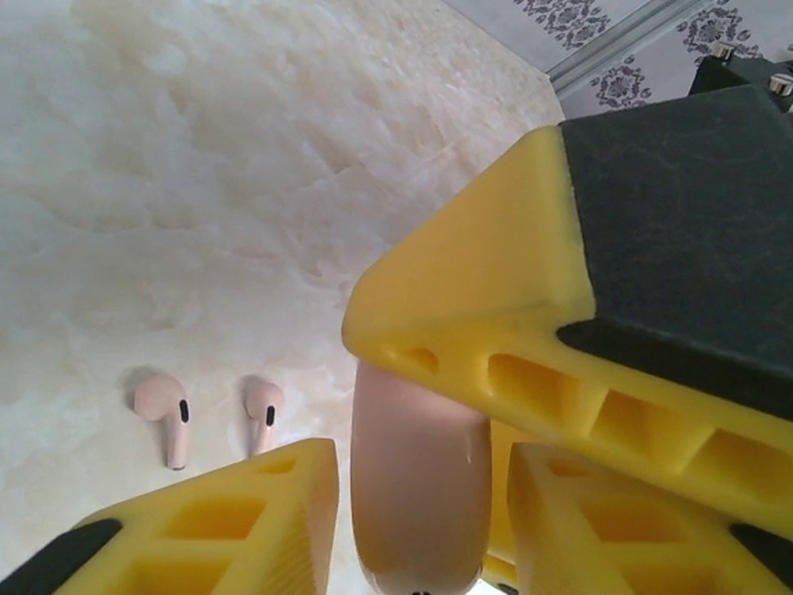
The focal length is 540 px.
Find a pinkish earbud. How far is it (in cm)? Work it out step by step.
Location: (161, 401)
Edge pixels: (148, 380), (187, 447)
Span in pixels = √((187 − 148)² + (447 − 380)²) = 78 px
Physical span ≈ 2.8 cm
Depth = focal length × physical span / span in pixels = 540 × 2.8 / 78 = 19.4 cm
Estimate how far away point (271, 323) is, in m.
0.246
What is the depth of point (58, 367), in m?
0.175
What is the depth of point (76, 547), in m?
0.058
